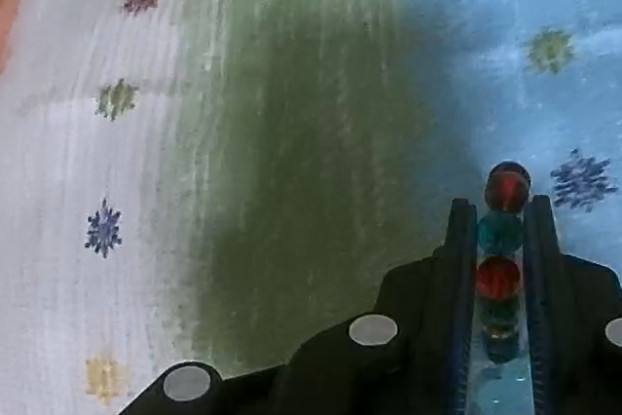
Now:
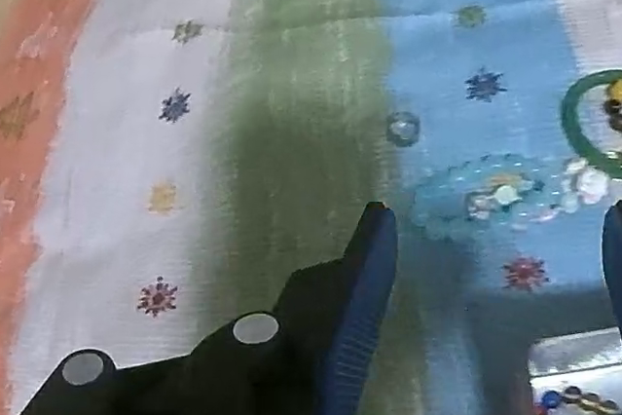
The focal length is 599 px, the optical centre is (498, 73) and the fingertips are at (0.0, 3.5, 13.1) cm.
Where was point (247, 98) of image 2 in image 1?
[205, 216]
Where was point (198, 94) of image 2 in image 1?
[132, 210]
